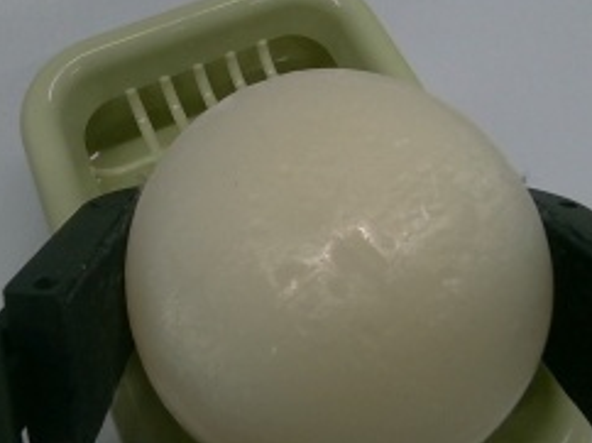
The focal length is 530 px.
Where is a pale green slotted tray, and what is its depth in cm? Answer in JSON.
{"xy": [118, 91], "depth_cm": 12.7}
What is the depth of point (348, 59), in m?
0.129
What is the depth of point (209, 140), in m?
0.079
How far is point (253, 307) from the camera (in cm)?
6.8
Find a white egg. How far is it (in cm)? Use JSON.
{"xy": [338, 270], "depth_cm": 6.7}
